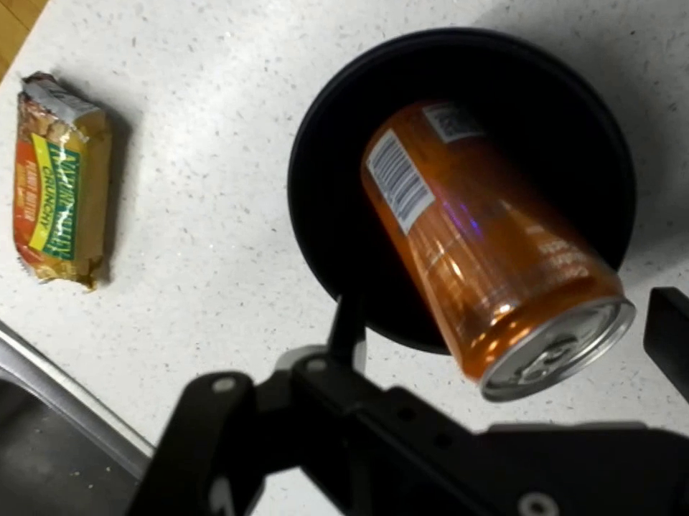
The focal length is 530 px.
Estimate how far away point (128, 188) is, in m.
0.28
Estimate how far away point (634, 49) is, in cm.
20.2
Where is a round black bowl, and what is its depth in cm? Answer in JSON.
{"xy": [327, 193], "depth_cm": 20.0}
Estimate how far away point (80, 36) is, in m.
0.24
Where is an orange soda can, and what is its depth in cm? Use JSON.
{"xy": [493, 243], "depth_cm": 15.0}
